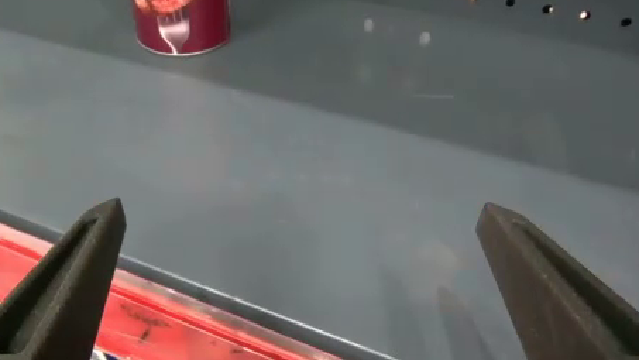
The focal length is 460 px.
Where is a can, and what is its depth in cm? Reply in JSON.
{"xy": [181, 3], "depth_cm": 27.1}
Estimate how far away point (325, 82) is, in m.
0.28
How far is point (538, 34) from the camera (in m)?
0.32
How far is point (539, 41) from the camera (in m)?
0.31
